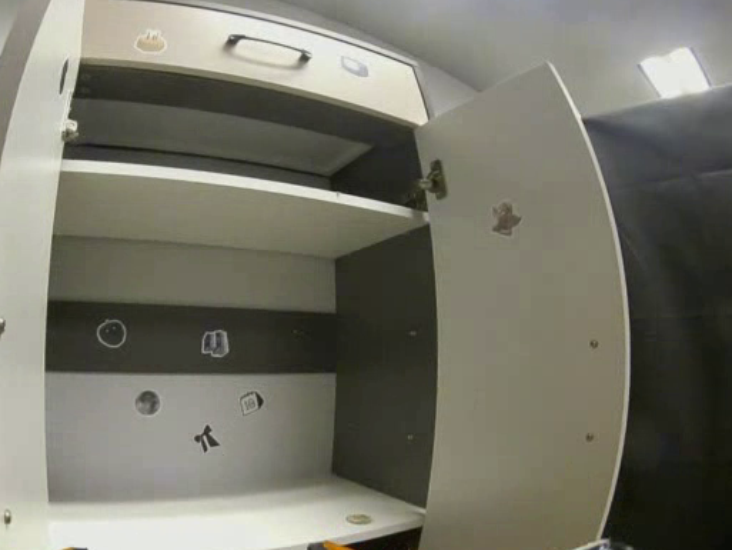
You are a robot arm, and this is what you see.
quick q: the cabinet near column 214, row 245 under 50 cm from the cam?
No.
I'd like the distance from the camera to the handle near column 263, row 47.
54.3 cm.
I wonder if the spot at column 244, row 502 is further away from the camera than the spot at column 231, row 247.
No.
If I'm looking through this camera, how far away is the spot at column 298, row 329?
77.5 cm.
What is the distance between the camera and the spot at column 427, row 153?
64.2 cm.
What's the range from the camera to the spot at column 236, row 186?
50.2 cm.
depth of the spot at column 458, row 397
53.7 cm.
